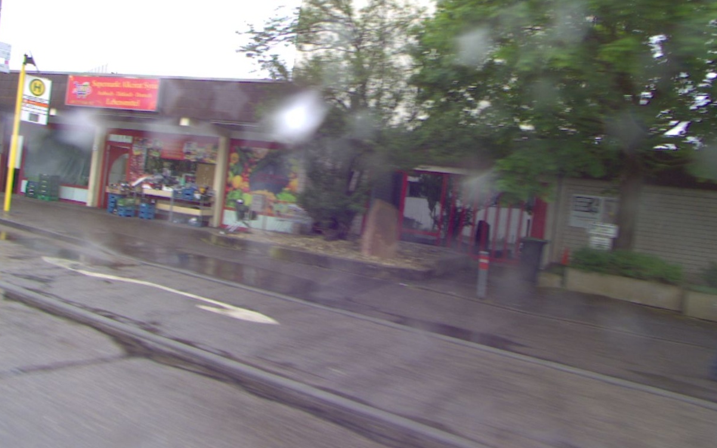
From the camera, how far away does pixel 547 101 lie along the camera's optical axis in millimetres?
11686

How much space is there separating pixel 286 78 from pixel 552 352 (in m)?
8.10

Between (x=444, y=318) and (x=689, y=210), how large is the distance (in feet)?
40.4

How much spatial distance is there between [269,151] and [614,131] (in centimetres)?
926

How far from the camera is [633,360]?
796 centimetres

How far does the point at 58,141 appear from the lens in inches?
811

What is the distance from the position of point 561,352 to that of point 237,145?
12429 millimetres

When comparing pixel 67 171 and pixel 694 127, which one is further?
pixel 67 171

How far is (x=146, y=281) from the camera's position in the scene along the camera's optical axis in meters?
8.91

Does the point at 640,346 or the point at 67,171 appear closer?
the point at 640,346

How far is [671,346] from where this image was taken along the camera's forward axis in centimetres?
937

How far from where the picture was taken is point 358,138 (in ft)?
42.1

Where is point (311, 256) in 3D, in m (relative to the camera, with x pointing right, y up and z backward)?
(-1.01, -0.66, -12.36)

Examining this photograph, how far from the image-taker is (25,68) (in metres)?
14.8

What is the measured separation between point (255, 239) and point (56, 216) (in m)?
5.36

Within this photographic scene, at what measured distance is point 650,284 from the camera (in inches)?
514

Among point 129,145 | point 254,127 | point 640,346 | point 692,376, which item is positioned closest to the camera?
point 692,376

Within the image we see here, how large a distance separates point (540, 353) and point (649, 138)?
10047 millimetres

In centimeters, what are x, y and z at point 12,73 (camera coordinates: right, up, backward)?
(-962, 402, -1558)

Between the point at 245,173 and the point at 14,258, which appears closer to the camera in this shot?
the point at 14,258

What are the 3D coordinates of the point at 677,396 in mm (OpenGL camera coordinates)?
(9184, -4800, -17934)

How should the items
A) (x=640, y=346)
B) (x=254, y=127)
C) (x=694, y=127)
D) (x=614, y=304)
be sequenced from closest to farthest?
(x=640, y=346) < (x=694, y=127) < (x=614, y=304) < (x=254, y=127)

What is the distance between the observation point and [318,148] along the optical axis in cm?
1564
